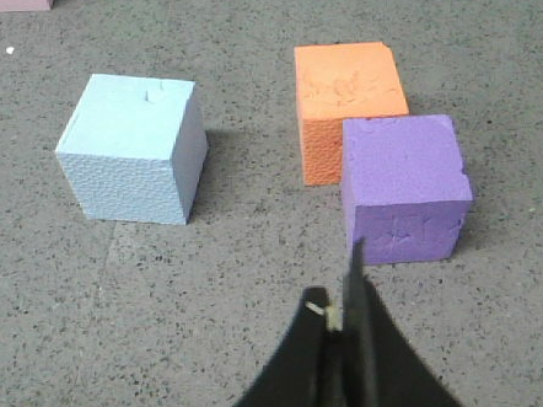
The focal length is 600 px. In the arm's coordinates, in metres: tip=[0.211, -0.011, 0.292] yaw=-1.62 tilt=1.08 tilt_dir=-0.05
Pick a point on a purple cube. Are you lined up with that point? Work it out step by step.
Purple cube: pixel (404, 182)
Going straight down, the gripper lands: below the picture
Error right in the picture ≈ 0.032 m
Error up in the picture ≈ 0.142 m
Picture right, in the arm's axes = (cos(yaw), sin(yaw)) = (cos(-1.62), sin(-1.62)) = (-0.049, -0.999)
Picture up, in the arm's axes = (-sin(yaw), cos(yaw)) = (0.999, -0.049)
Move = error right * picture right + error up * picture up = 0.032 * (-0.049, -0.999) + 0.142 * (0.999, -0.049) = (0.140, -0.039) m
Goal = tip + move = (0.211, -0.011) + (0.140, -0.039) = (0.351, -0.050) m
Distance to move = sqrt(0.140^2 + (-0.039)^2) = 0.145 m
Lined up (within 0.02 m)? 0.145 >= 0.02, so no
